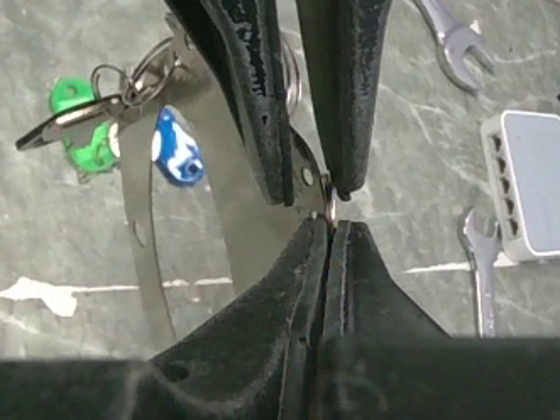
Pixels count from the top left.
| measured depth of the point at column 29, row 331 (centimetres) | 34.1 |
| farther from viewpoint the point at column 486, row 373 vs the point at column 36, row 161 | point at column 36, row 161 |
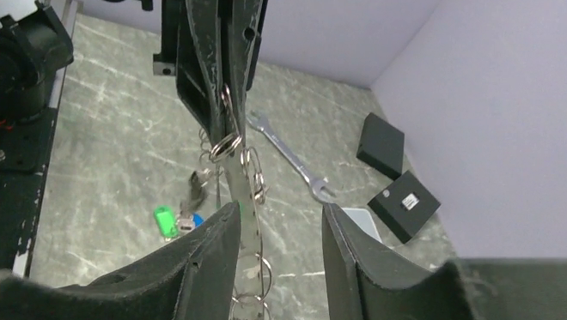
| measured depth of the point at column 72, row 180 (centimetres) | 47.4 |
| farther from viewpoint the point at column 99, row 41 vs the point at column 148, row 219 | point at column 99, row 41 |
